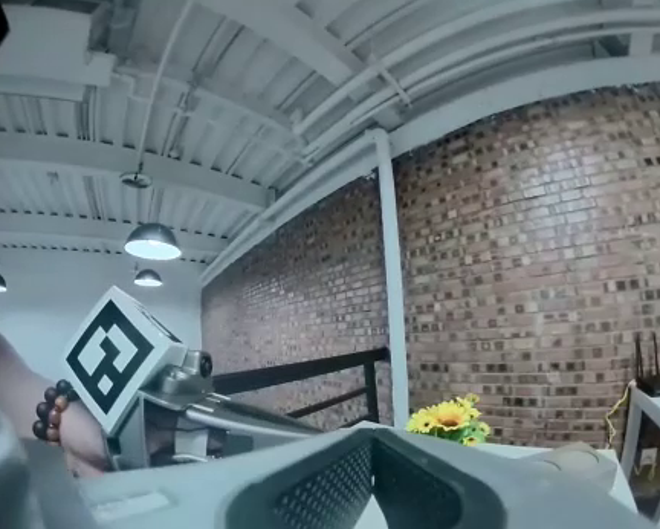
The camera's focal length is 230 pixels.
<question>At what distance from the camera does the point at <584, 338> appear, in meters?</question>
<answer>0.632 m.</answer>
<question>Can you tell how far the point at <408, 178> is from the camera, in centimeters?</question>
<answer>155.8 cm.</answer>
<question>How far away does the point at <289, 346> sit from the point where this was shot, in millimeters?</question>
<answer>2233 mm.</answer>
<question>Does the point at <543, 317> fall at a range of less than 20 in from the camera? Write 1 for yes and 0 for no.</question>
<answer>0</answer>
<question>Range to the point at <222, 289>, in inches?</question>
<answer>154.3 in.</answer>
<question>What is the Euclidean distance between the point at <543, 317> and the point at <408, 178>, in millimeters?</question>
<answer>1224 mm.</answer>
